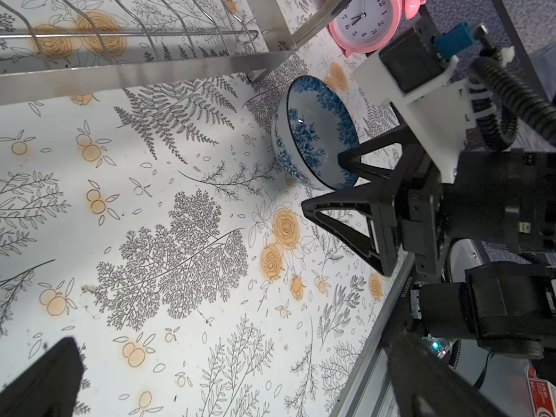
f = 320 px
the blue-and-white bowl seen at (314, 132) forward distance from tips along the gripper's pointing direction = 11.3 inches.
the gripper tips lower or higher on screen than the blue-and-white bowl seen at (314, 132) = Lower.
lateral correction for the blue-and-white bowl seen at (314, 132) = Right.
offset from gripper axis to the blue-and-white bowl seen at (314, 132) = 3.8 inches right / 1.7 inches down.
